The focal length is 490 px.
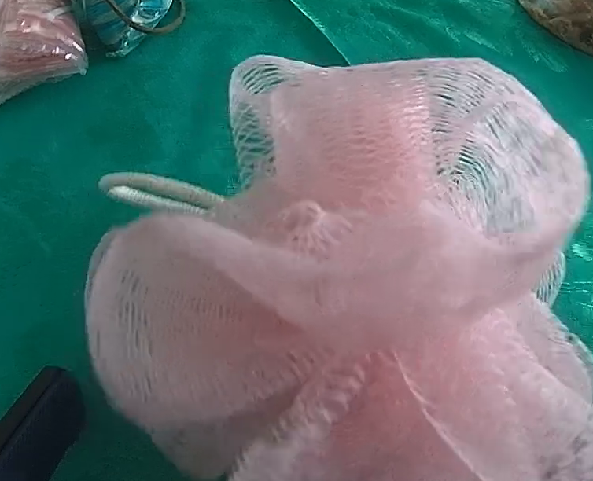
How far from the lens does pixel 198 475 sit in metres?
0.098

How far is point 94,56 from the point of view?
0.600 ft

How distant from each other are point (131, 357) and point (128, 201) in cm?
6.8

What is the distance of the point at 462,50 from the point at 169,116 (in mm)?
131

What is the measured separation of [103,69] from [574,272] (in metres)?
0.190

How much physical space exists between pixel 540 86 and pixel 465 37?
1.67 inches

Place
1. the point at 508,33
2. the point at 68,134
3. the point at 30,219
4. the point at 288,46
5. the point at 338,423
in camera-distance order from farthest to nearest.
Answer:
1. the point at 508,33
2. the point at 288,46
3. the point at 68,134
4. the point at 30,219
5. the point at 338,423

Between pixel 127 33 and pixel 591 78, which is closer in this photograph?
pixel 127 33

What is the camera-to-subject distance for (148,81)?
17.4 centimetres

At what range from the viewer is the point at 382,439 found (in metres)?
0.076

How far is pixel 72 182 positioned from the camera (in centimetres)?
14.5

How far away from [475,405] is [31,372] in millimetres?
106

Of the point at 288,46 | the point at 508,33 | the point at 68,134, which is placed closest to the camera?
the point at 68,134

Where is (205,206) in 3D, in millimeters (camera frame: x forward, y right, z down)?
(143, -27, -10)

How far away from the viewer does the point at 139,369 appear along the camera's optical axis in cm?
8.6

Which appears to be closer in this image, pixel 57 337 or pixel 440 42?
pixel 57 337

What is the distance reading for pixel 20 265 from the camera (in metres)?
0.128

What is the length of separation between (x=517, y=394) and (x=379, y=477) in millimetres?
28

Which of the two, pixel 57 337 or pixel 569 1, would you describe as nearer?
pixel 57 337

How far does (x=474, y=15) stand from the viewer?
0.218m

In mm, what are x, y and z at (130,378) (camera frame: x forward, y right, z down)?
(86, -31, 26)

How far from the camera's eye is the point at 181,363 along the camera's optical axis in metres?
0.085

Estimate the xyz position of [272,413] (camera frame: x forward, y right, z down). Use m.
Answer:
(0.083, -0.004, 0.031)
